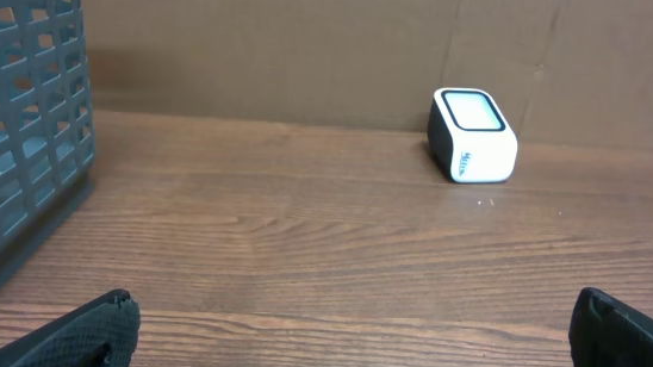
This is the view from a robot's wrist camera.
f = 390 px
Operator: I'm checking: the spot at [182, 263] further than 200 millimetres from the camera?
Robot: Yep
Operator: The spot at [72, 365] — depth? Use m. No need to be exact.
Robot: 0.08 metres
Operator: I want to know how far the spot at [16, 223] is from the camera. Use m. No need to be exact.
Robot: 0.30 metres
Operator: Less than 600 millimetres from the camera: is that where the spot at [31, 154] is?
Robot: Yep
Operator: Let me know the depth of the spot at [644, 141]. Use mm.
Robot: 621 millimetres
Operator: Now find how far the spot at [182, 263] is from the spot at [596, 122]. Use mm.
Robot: 649 millimetres
